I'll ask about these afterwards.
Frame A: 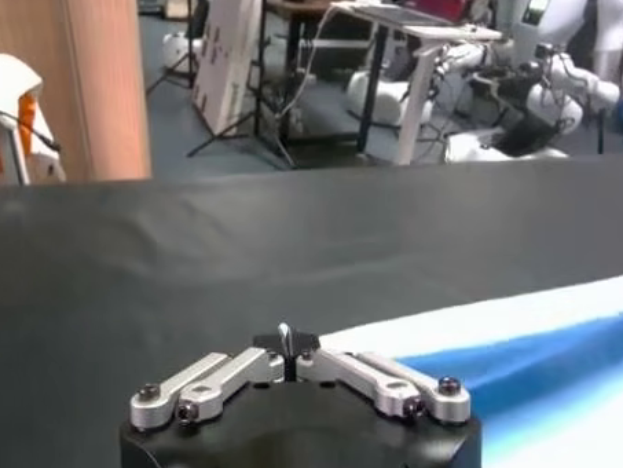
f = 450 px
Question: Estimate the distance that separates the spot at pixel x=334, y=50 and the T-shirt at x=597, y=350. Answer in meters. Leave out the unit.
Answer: 3.82

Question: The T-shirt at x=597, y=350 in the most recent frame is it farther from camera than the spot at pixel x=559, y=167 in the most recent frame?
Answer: no

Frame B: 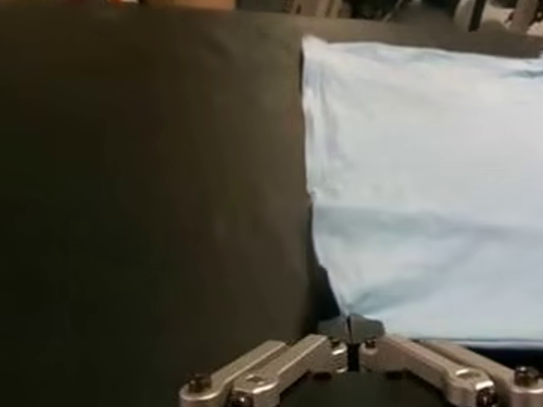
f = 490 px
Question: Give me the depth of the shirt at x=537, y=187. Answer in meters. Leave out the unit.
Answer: 0.36

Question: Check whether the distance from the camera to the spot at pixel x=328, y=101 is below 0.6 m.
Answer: yes

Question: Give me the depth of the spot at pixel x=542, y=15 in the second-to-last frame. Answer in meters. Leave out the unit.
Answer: 1.78

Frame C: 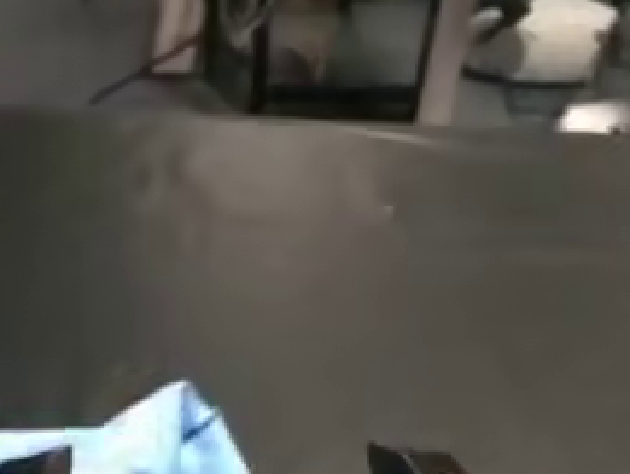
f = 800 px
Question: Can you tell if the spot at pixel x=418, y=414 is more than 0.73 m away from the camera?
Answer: no

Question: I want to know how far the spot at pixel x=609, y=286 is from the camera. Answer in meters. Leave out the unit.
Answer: 0.45

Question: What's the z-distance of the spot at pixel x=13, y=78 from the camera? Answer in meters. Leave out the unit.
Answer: 2.58

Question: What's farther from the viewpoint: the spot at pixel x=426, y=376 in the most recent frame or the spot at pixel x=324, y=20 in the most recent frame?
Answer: spot at pixel x=324, y=20 in the most recent frame

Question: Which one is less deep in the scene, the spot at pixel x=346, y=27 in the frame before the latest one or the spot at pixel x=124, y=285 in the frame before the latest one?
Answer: spot at pixel x=124, y=285 in the frame before the latest one

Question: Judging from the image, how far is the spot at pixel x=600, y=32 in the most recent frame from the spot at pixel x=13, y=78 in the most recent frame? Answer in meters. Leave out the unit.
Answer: 1.91

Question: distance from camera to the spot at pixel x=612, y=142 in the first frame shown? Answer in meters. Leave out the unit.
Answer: 3.22

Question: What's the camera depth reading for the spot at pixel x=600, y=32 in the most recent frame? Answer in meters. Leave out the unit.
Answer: 2.73

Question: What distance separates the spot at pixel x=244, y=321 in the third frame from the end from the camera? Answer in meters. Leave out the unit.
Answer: 0.35

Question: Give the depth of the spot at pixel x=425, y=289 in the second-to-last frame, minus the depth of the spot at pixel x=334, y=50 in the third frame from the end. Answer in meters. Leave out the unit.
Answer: -3.55

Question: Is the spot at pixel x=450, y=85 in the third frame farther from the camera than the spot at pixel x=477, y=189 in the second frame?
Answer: yes

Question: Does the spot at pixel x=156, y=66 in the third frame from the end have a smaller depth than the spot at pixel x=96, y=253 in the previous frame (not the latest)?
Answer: no

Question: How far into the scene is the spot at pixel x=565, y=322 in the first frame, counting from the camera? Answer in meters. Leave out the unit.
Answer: 0.40

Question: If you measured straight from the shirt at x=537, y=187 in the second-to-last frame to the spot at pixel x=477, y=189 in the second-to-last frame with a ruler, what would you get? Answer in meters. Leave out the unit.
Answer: 0.05

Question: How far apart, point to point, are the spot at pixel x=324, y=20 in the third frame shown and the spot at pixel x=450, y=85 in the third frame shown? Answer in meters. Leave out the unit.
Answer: 1.62

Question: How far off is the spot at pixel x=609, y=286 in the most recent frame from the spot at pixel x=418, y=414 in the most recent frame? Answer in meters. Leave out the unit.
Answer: 0.16

